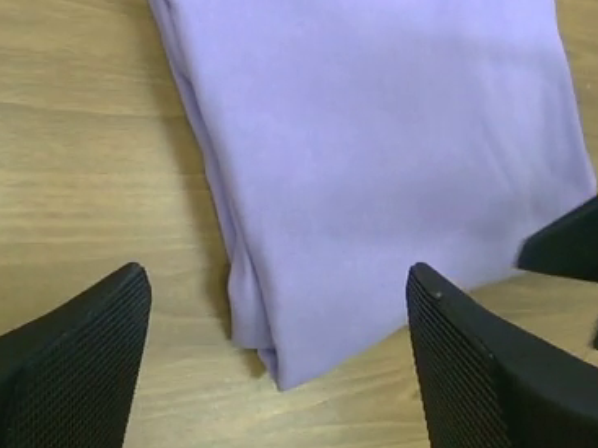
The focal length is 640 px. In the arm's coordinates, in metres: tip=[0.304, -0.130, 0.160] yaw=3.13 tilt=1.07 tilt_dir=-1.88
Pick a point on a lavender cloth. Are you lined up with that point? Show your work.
Lavender cloth: pixel (367, 54)
Spot straight below the gripper: (125, 270)
Gap right in the image: about 0.112 m
Gap up in the image: about 0.108 m
Image right, in the arm's axes = (cos(yaw), sin(yaw)) = (cos(3.13), sin(3.13)) = (-1.000, 0.012)
Image up, in the arm's axes = (-sin(yaw), cos(yaw)) = (-0.012, -1.000)
Move = gap right * image right + gap up * image up = 0.112 * (-1.000, 0.012) + 0.108 * (-0.012, -1.000) = (-0.113, -0.107) m
Goal = tip + move = (0.304, -0.130) + (-0.113, -0.107) = (0.191, -0.237) m
Distance to move = sqrt((-0.113)^2 + (-0.107)^2) = 0.156 m
Lined up (within 0.02 m)? 0.156 >= 0.02, so no
